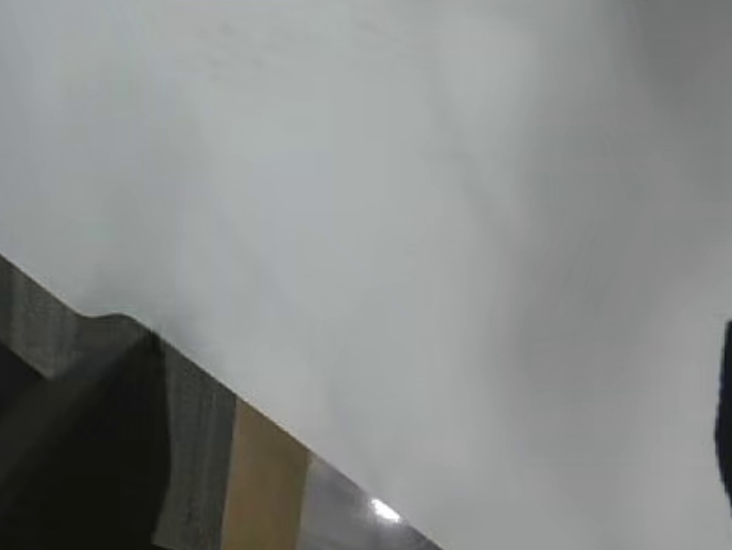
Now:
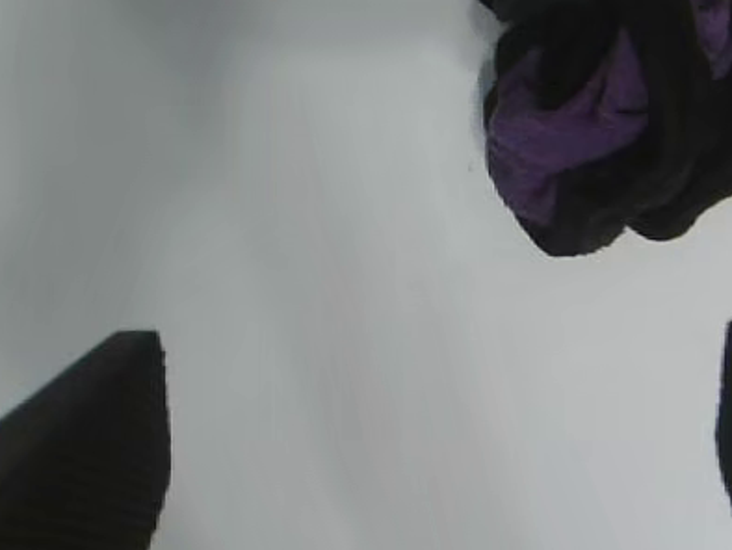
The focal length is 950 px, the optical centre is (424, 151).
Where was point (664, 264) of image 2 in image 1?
out of view
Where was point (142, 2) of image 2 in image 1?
[682, 71]
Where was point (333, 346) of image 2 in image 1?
out of view
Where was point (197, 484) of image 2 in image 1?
[707, 543]
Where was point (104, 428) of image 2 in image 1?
on the gripper
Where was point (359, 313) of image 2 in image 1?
out of view
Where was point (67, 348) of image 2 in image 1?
[586, 389]
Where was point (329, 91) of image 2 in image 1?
out of view
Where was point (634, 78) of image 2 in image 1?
out of view
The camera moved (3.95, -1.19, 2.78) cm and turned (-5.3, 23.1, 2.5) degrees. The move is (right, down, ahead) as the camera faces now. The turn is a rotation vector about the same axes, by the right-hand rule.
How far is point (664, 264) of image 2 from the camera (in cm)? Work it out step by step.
Match in image 1: out of view, so can't triangulate
Depth ≈ 27.1 cm
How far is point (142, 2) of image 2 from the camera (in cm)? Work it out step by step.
Match in image 1: (682, 71)
Lens distortion: small
Corrected for the turn = (682, 71) rotated by (5.3, -23.1, -2.5) degrees = (287, -19)
Parallax in x = 287 - 142 = 145 px
Pixels from centre = 287 - 424 = -137 px
Depth = (focal length × move right - pixels from centre × move ahead) / parallax = (950 × 3.95 - (-137) × 2.78) / 145 = (3752.5 - (-380.86)) / 145 = 4133.36 / 145 = 28.5 cm
